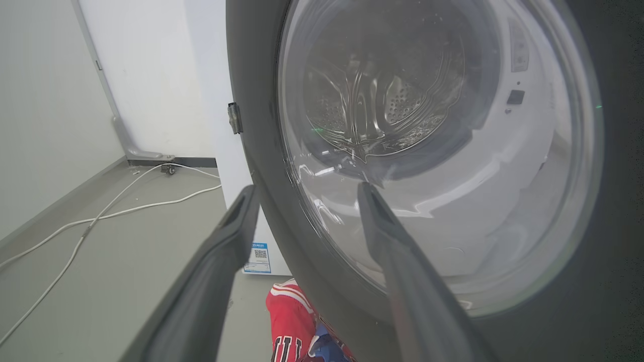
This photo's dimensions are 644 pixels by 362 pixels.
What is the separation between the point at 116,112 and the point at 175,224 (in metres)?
0.595

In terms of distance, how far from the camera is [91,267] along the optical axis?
677 millimetres

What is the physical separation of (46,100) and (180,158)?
1.579 ft

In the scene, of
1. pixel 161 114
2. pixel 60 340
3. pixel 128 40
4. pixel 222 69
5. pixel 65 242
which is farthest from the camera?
pixel 161 114

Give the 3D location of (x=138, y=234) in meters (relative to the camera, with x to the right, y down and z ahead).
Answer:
(-0.593, 0.195, 0.789)

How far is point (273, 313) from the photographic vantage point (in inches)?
15.73

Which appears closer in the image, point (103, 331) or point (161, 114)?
point (103, 331)

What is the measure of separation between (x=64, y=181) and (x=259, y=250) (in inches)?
32.03

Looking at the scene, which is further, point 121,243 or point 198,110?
point 198,110

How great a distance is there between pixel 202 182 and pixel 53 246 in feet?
1.644

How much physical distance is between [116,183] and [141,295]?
0.646 m

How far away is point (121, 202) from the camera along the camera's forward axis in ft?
3.045

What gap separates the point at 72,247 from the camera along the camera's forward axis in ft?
2.408

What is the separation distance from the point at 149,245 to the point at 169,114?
0.552m

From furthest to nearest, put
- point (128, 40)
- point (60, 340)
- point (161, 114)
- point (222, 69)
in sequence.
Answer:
point (161, 114) → point (128, 40) → point (60, 340) → point (222, 69)

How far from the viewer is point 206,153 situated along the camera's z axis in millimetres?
1104

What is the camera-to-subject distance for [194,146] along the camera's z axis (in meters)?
1.093

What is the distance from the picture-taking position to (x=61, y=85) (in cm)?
78.7

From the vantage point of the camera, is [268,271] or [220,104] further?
[268,271]

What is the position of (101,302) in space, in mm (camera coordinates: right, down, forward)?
(-545, 320, 588)

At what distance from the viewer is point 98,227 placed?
81.4 cm

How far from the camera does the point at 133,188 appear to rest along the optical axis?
1008 mm

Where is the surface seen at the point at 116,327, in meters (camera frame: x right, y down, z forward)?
(-0.463, 0.351, 0.538)
